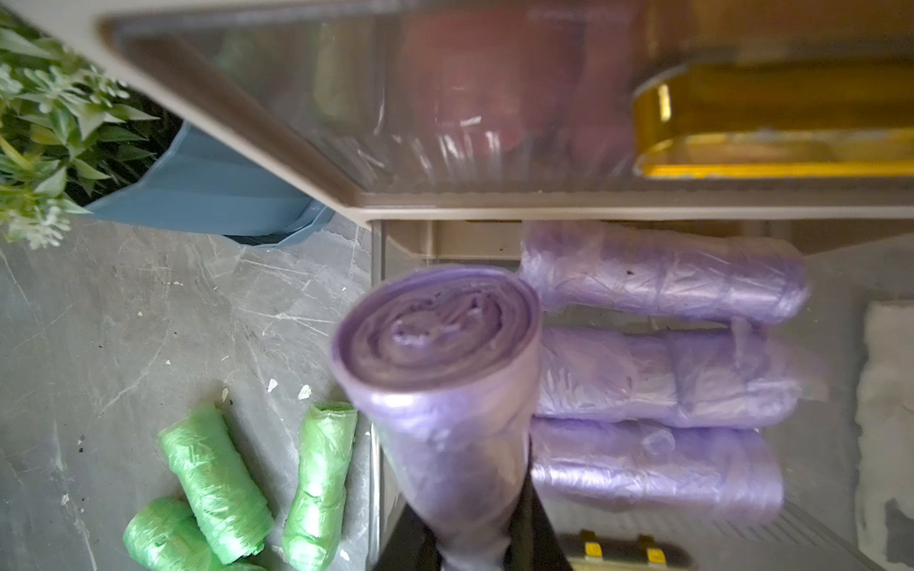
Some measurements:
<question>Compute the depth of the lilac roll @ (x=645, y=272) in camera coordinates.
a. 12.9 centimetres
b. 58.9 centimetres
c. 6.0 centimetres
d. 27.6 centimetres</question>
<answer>a</answer>
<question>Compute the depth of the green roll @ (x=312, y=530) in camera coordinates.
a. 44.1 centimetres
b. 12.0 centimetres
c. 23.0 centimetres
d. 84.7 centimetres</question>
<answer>c</answer>
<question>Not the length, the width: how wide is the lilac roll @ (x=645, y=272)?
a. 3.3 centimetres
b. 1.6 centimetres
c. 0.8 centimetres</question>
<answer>a</answer>
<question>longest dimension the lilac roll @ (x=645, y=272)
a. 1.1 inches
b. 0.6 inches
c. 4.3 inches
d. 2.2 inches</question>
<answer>c</answer>
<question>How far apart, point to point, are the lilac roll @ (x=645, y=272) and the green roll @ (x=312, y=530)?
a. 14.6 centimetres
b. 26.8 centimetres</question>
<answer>b</answer>
